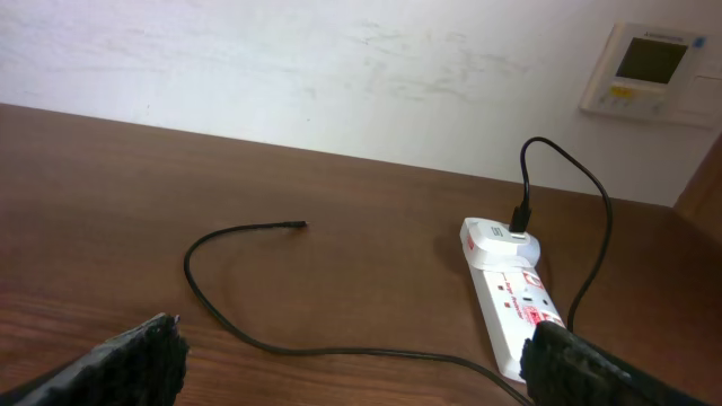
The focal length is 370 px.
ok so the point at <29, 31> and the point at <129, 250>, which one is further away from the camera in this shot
point at <29, 31>

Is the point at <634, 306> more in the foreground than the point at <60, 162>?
yes

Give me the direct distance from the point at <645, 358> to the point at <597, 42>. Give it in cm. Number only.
42

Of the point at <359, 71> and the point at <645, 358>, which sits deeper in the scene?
point at <359, 71>

